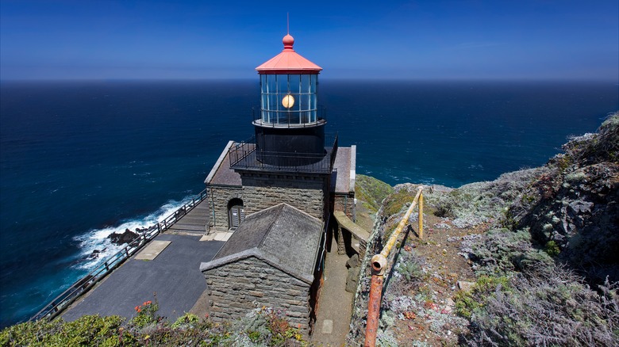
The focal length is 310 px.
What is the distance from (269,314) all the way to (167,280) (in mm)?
6318

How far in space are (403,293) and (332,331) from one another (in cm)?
455

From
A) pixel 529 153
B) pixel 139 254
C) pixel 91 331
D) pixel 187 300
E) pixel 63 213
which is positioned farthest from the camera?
pixel 529 153

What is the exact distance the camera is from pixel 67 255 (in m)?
26.5

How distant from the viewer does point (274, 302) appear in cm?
988

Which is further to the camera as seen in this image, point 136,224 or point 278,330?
point 136,224

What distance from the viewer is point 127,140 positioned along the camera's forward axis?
64.6 metres

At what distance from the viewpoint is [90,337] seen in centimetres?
725

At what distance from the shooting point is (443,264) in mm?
8859

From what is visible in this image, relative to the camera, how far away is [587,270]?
248 inches

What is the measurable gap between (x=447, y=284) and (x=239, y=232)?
762 centimetres

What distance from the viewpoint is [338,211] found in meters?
16.7

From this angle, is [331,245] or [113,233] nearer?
[331,245]

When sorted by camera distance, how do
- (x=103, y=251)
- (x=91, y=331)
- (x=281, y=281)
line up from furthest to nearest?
(x=103, y=251) → (x=281, y=281) → (x=91, y=331)

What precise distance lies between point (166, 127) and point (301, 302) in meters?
78.4

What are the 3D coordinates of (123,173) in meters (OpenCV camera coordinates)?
(-27.50, 0.06, 45.72)

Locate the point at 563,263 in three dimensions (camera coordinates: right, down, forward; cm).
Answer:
(555, 197, 675)

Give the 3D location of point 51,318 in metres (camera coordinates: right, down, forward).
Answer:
(-9.33, 5.27, 11.20)

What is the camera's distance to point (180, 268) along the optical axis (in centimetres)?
1412

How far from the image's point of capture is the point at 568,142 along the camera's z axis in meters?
10.4

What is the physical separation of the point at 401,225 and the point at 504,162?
5441 cm

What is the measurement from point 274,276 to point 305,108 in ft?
21.4

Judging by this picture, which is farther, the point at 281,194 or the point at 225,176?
the point at 225,176
